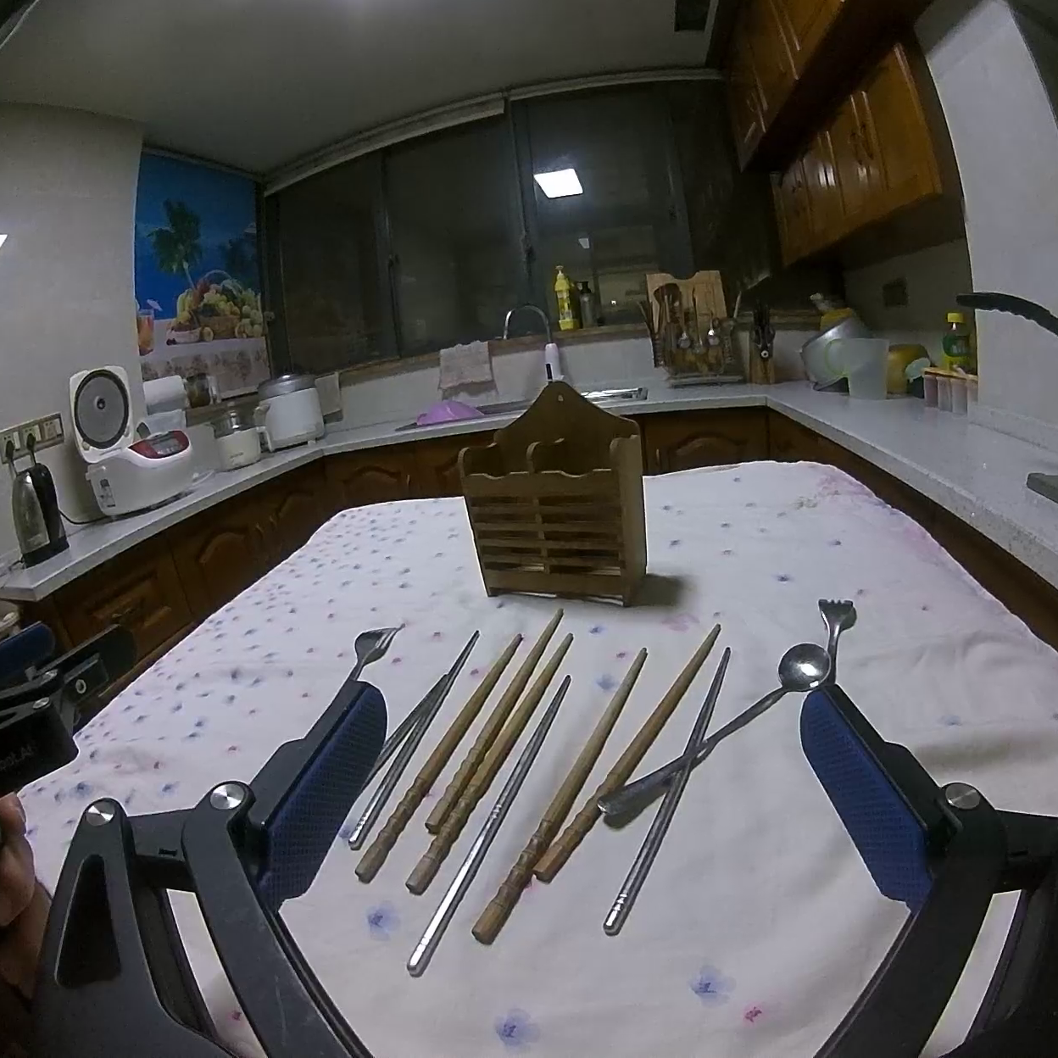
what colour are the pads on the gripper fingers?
dark blue
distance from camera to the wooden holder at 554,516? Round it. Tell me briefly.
Close to 0.44 m.
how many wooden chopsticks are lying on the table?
five
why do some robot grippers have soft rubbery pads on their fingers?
Soft pads add friction and conform to objects, so they hold without slipping or damage.
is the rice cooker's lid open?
Yes, the lid is up on the rice cooker at the left.
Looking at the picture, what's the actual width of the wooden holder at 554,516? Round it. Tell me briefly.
0.16 m wide.
